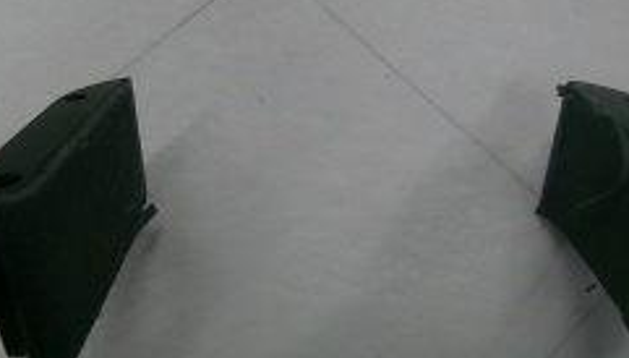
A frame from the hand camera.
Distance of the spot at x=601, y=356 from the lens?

Approx. 9.3 centimeters

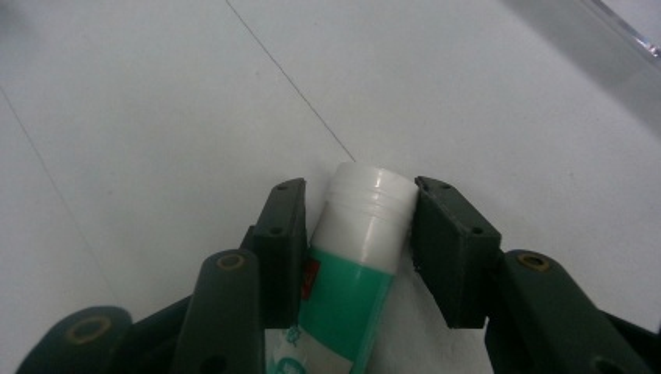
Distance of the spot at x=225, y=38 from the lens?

Approx. 13.0 centimeters

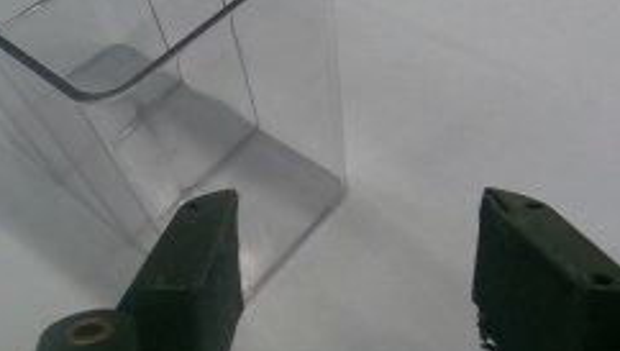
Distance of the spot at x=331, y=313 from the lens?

Approx. 15.4 centimeters

